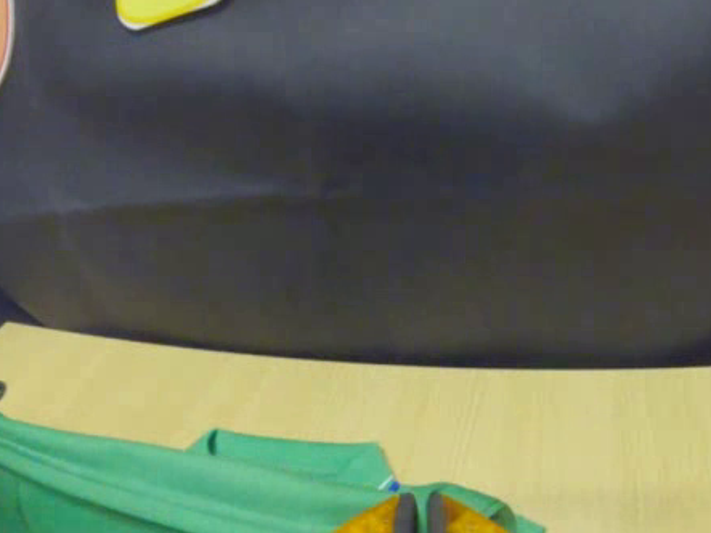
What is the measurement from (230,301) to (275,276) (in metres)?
0.068

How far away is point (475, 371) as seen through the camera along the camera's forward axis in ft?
1.389

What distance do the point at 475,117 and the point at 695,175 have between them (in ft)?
0.490

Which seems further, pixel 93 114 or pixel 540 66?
pixel 93 114

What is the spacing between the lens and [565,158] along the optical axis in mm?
297

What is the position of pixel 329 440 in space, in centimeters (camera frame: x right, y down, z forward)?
(-2.3, 15.6, 38.6)

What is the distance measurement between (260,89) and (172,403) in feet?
1.087

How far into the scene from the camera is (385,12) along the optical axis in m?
0.281

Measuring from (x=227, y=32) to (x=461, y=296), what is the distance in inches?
11.20

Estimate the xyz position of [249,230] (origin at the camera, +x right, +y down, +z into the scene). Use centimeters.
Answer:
(-8.7, -3.3, 41.3)

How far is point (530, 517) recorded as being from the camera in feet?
0.922

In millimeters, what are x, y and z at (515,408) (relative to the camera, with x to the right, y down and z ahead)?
(124, 127, 374)

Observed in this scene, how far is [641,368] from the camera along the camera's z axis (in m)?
0.383

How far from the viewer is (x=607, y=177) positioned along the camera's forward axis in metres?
0.295

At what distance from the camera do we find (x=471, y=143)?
31.3 cm

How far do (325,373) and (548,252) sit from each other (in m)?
0.236

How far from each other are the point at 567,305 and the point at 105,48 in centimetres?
44.6

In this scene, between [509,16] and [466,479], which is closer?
[509,16]

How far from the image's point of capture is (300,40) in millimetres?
309

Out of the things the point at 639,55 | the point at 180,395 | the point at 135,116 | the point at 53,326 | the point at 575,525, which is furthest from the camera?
the point at 53,326

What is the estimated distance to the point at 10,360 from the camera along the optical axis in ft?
1.920

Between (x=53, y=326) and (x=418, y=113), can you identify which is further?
(x=53, y=326)

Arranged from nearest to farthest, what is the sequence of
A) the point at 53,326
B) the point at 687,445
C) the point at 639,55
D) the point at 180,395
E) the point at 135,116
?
the point at 639,55 < the point at 687,445 < the point at 135,116 < the point at 180,395 < the point at 53,326
